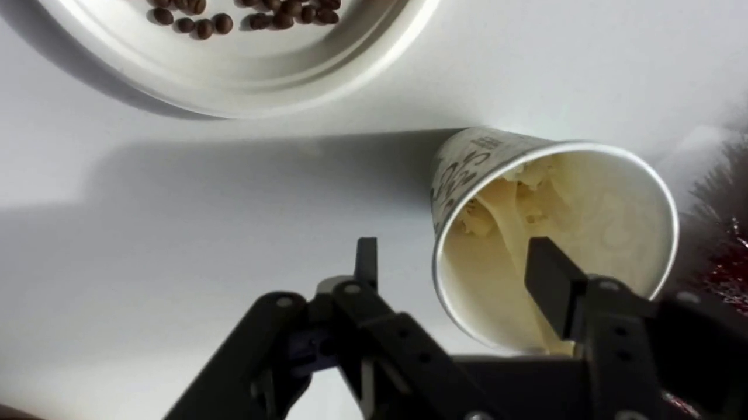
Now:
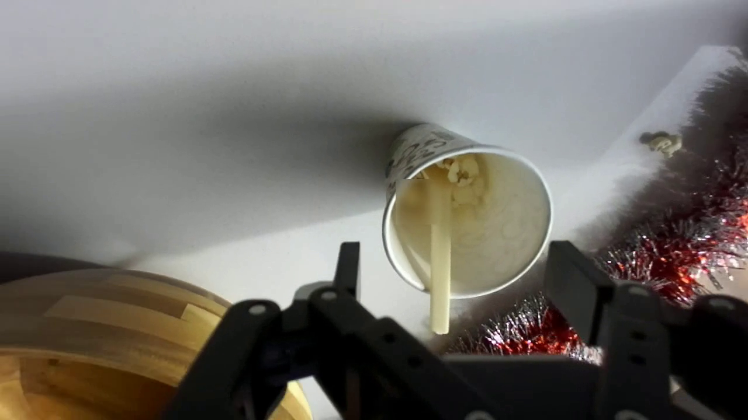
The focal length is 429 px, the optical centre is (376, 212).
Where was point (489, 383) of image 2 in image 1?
on the gripper
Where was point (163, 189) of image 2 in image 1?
[43, 328]
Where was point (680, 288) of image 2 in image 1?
out of view
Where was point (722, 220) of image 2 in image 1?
hidden
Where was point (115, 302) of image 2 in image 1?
out of view
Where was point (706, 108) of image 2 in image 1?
hidden
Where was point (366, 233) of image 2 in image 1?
hidden
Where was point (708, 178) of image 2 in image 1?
hidden
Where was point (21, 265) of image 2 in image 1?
out of view
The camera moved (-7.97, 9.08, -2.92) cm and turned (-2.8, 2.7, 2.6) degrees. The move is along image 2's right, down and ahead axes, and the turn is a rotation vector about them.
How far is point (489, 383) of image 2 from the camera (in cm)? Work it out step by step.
Same point in image 1: it moves with the camera, so can't triangulate
Estimated depth ~ 8.9 cm
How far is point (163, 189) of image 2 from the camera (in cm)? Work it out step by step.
Same point in image 1: (43, 328)
Lens distortion: small
Corrected for the turn = (43, 328) rotated by (2.8, -2.7, -2.6) degrees = (19, 326)
Parallax in x = 19 - 163 = -144 px
Pixels from centre = 19 - 376 = -357 px
Depth = (focal length * move right - pixels from centre * move ahead) / parallax = (429 * (-7.97) - (-357) * (-2.92)) / (-144) = (-3419.13 - 1042.44) / (-144) = -4461.57 / (-144) = 31.0 cm
